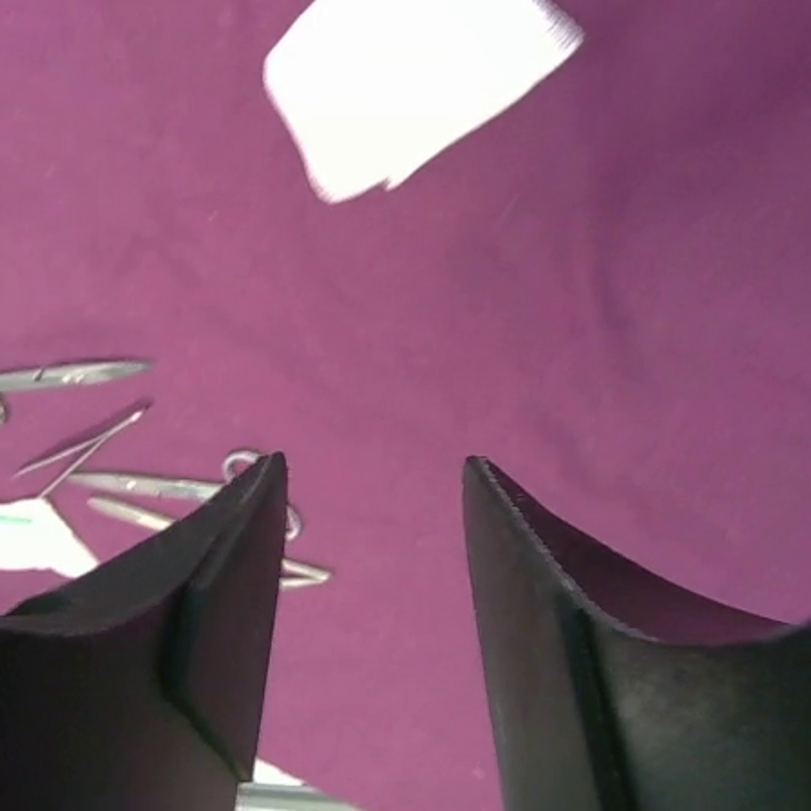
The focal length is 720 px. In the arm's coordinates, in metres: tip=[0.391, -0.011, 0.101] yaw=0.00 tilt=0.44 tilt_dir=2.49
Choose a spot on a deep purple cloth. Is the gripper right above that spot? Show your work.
Deep purple cloth: at (658, 294)
Spot straight below the gripper: (478, 290)
Error right in the picture ≈ 0.051 m
Error up in the picture ≈ 0.008 m
Picture right, in the arm's axes = (cos(yaw), sin(yaw)) = (cos(0.00), sin(0.00)) = (1.000, 0.000)
Picture up, in the arm's axes = (-sin(yaw), cos(yaw)) = (0.000, 1.000)
Move = error right × picture right + error up × picture up = 0.051 × (1.000, 0.000) + 0.008 × (0.000, 1.000) = (0.051, 0.008) m
New position = tip + move = (0.391, -0.011) + (0.051, 0.008) = (0.442, -0.003) m
Length of the move = √(0.051² + 0.008²) = 0.052 m
Lined up (within 0.02 m)? 0.052 ≥ 0.02, so no
